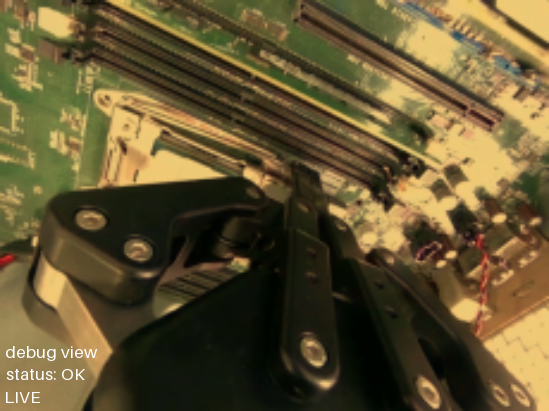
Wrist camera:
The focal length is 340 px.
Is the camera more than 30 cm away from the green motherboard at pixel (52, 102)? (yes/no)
No

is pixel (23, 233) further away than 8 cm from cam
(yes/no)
Yes

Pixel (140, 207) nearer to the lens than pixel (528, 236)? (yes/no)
Yes

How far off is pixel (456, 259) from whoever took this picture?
~18.7 cm

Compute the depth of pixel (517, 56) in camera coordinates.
~7.9 cm

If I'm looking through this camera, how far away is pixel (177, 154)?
~15.2 cm

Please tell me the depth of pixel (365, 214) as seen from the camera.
~17.4 cm

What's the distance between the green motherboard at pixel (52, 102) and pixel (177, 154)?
~5.9 cm

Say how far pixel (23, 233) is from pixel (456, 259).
~25.1 cm

